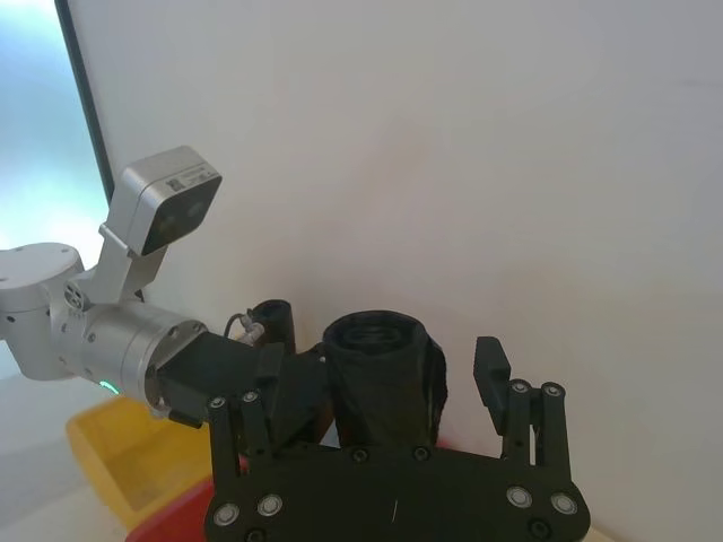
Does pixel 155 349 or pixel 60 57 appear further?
pixel 60 57

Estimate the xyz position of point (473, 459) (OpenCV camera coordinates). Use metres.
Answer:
(0.027, 0.047, 0.109)

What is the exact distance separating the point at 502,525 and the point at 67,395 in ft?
2.194

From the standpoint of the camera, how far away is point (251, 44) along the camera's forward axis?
0.442 metres

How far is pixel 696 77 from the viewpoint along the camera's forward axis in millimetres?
217

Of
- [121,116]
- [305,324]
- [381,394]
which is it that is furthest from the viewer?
[121,116]

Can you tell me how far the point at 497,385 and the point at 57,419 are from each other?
618 mm

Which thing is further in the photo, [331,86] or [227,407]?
[331,86]

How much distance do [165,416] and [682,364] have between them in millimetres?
314

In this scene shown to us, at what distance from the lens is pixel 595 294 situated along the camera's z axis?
0.281m

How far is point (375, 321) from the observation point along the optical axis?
205 mm

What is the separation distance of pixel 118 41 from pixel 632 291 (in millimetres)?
736

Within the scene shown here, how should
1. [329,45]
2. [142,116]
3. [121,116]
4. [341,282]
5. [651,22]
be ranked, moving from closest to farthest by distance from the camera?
[651,22] < [329,45] < [341,282] < [142,116] < [121,116]

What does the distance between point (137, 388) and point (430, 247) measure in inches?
9.12

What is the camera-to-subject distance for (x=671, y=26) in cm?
21.8

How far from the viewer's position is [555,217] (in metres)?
0.286

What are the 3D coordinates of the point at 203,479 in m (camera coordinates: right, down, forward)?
(-0.141, 0.184, 0.388)

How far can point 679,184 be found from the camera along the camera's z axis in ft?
0.770

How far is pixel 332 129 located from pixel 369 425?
28.5cm

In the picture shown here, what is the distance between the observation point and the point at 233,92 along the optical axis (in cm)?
48.6

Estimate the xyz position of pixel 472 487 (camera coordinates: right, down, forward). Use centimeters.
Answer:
(2.5, 5.0, 10.3)

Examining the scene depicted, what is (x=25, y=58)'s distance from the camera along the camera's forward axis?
2.446 ft

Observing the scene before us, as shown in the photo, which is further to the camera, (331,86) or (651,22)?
(331,86)
